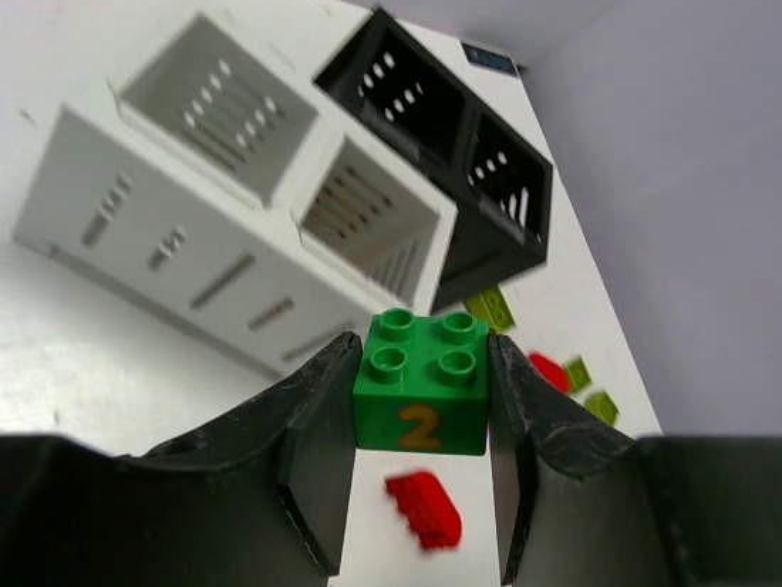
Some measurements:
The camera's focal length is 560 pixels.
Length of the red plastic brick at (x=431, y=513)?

6.1 centimeters

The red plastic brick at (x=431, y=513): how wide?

3.4 centimeters

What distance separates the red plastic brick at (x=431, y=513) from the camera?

38.6 centimeters

